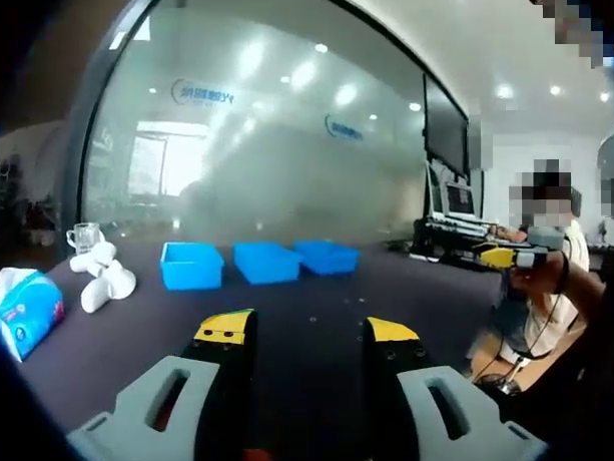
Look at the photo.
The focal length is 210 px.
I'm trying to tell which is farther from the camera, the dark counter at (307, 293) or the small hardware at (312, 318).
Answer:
the dark counter
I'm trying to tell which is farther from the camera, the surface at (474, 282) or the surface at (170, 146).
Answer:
the surface at (170, 146)
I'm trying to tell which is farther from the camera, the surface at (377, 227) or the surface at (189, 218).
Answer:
the surface at (377, 227)
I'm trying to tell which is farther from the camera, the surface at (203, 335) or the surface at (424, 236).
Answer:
the surface at (424, 236)
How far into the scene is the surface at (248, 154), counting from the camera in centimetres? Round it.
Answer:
70 centimetres
